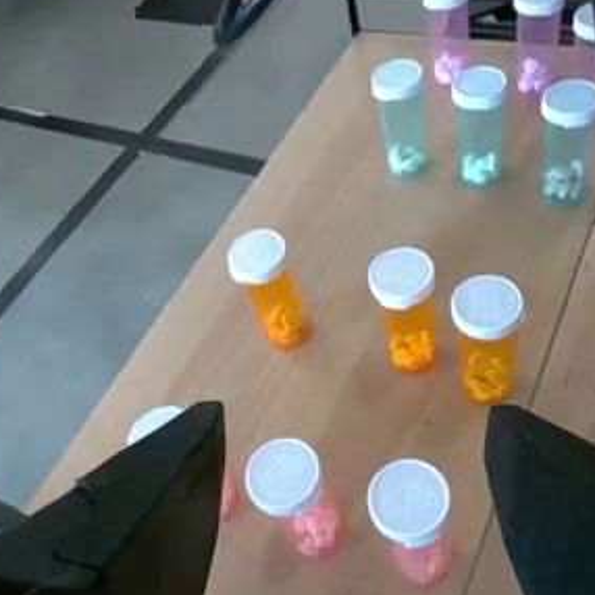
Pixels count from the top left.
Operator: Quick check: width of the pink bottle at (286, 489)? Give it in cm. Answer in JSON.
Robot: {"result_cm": 2.1}
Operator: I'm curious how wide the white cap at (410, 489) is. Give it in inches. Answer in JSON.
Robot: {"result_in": 1.0}
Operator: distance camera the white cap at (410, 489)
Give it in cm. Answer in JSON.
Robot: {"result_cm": 21.9}
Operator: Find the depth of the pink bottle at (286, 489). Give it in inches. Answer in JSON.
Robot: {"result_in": 9.1}
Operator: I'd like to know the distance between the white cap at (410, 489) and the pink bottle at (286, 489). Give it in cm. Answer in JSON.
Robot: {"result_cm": 4.3}
